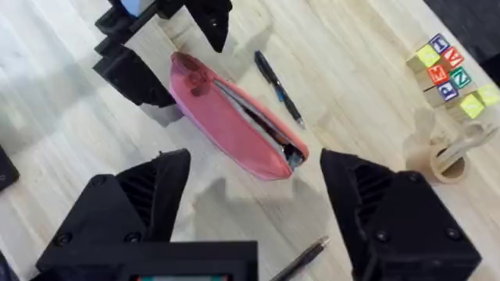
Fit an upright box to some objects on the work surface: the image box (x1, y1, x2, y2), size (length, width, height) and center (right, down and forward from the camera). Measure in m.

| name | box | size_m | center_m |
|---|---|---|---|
| pink pencil case | [170, 52, 309, 180] | [0.216, 0.069, 0.092] | [-0.029, -0.025, 0.396] |
| wooden cup | [406, 144, 470, 184] | [0.064, 0.053, 0.057] | [0.273, 0.041, 0.426] |

